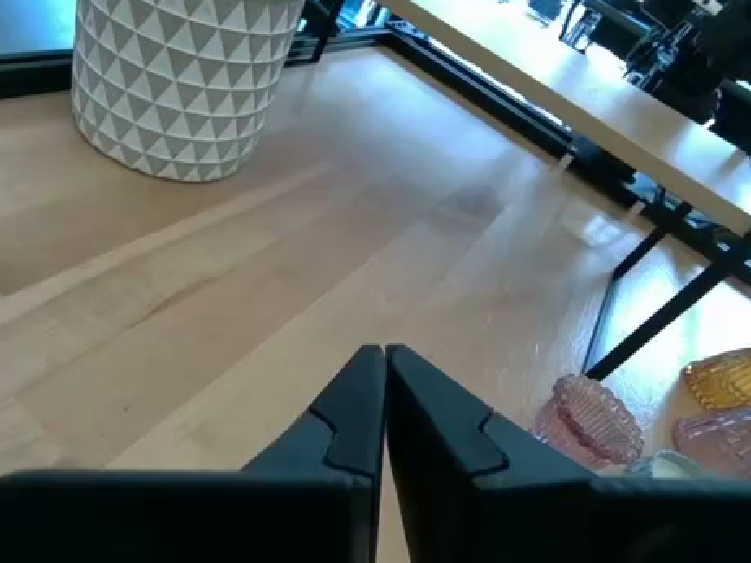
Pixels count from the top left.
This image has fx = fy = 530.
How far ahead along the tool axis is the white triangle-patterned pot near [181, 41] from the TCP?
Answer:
21.2 cm
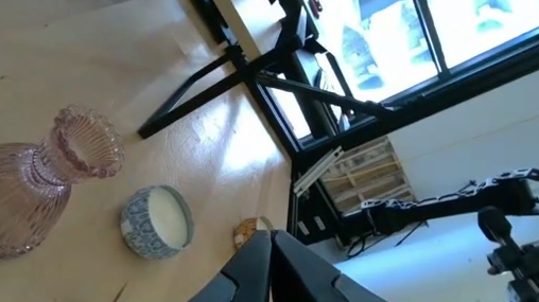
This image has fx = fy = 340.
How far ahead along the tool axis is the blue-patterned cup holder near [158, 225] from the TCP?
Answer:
14.8 cm
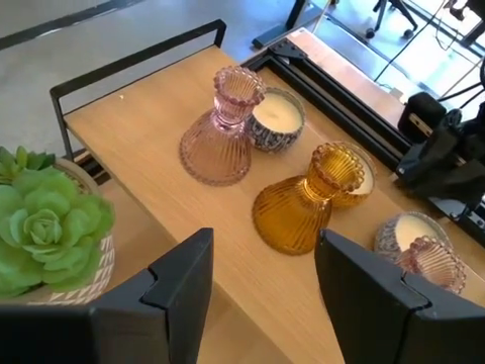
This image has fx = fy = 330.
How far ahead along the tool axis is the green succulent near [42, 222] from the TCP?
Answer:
11.6 cm
